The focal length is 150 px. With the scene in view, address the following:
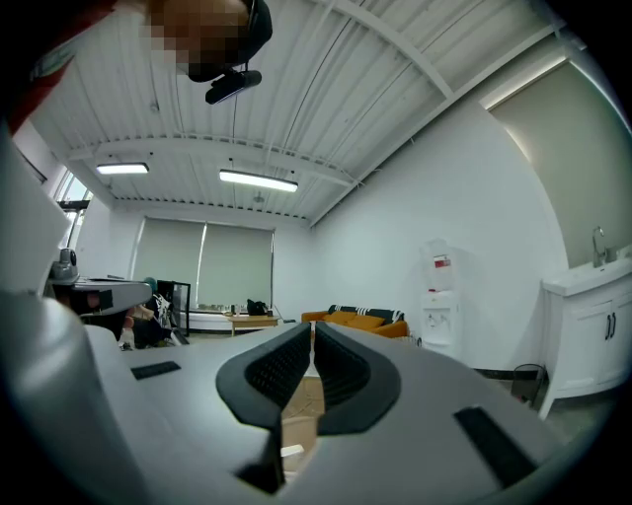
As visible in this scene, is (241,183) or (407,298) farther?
(241,183)

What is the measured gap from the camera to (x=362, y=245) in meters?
2.306

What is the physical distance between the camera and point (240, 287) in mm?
3161

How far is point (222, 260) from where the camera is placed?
10.227 ft

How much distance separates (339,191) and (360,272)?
1581 millimetres

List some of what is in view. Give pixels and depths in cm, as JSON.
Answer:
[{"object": "orange sofa", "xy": [360, 321], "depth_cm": 185.6}]

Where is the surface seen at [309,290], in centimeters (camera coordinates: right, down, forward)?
(-15.6, 102.3, 367.3)

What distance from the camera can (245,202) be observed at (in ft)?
10.149

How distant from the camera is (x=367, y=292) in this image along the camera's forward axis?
83.34 inches

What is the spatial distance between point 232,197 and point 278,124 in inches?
77.16

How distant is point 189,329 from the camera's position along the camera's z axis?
227.3 centimetres

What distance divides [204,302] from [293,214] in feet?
9.777

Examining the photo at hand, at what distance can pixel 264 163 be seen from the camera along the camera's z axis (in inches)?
72.38

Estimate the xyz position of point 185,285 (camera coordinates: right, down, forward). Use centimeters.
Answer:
(-244.9, 67.1, 223.7)

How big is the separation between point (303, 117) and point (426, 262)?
2.052m

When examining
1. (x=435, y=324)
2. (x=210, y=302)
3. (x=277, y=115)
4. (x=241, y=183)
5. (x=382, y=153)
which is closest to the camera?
(x=435, y=324)

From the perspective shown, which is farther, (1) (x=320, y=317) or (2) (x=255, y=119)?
(1) (x=320, y=317)

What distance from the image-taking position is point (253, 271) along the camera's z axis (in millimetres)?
3366
